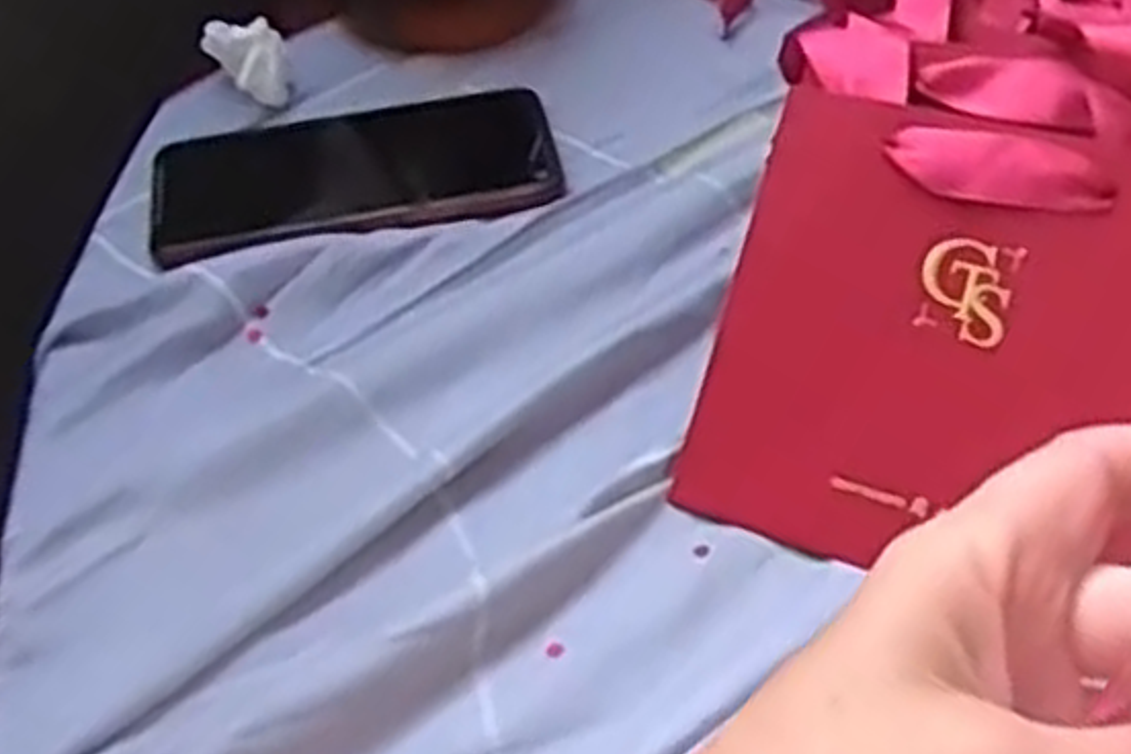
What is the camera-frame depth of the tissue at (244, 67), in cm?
63.6
